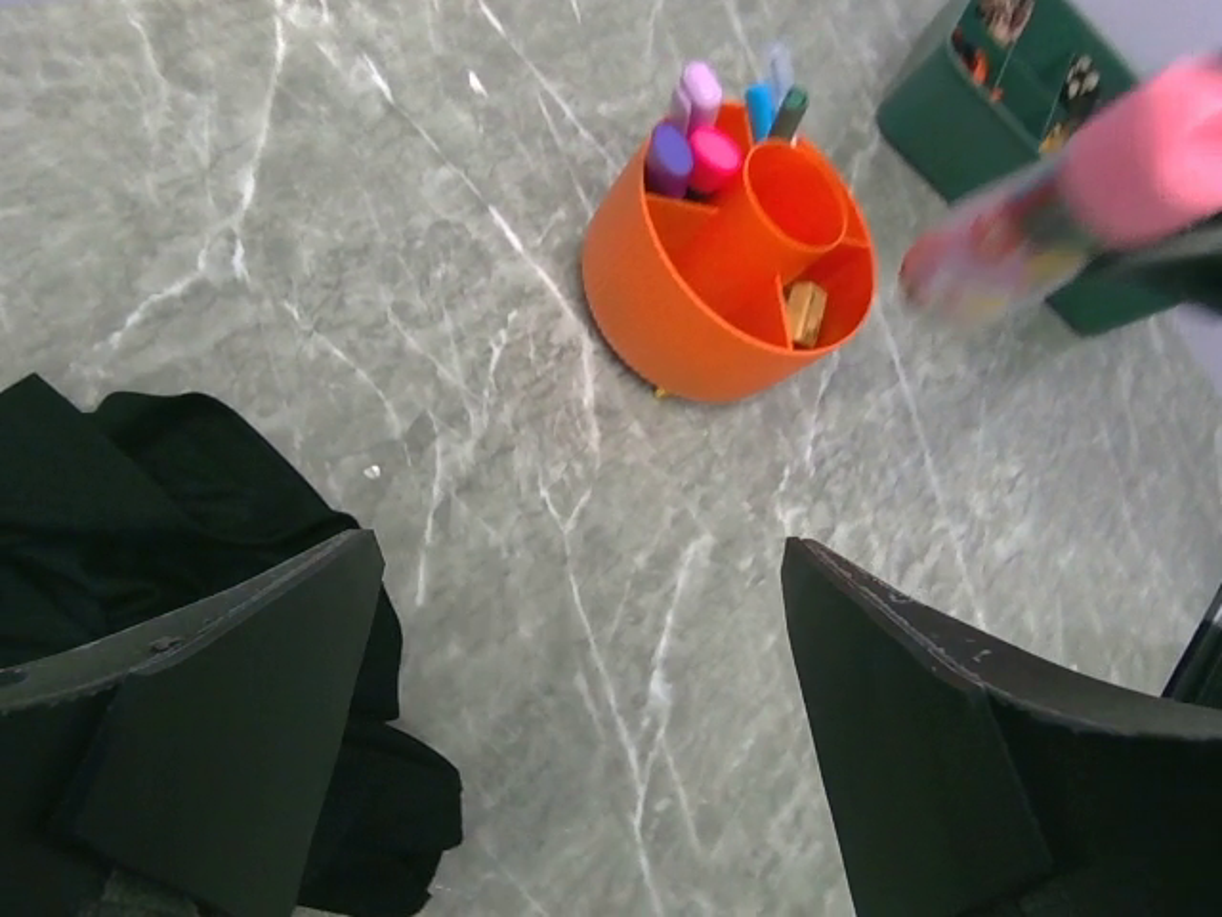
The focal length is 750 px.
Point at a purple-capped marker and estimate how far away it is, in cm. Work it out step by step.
Position in the image: (669, 161)
Opposite edges: (662, 193), (677, 129)
Size in pixels = √((677 − 662)² + (193 − 129)²) = 66 px
Physical size ≈ 2.9 cm
Distance = focal length × physical size / size in pixels = 750 × 2.9 / 66 = 33.0 cm
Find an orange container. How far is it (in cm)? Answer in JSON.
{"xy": [718, 348], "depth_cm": 36.7}
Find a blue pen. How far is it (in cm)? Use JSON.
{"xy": [760, 106], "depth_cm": 39.6}
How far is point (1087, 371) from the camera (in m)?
0.658
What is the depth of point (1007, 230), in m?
0.257
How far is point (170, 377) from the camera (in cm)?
32.7
